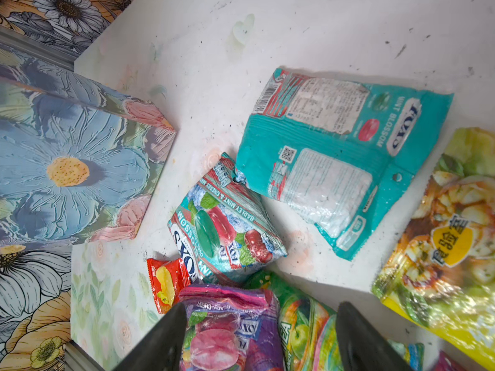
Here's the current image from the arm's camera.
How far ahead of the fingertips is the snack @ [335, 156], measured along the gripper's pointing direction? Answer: Estimated 0.093 m.
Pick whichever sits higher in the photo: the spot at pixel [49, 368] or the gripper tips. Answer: The gripper tips are higher in the photo.
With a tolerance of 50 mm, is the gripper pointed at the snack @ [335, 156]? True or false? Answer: false
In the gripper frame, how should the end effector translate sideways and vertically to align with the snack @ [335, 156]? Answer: Go 0.055 m right and 0.037 m up.
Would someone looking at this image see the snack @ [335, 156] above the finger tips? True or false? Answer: True.
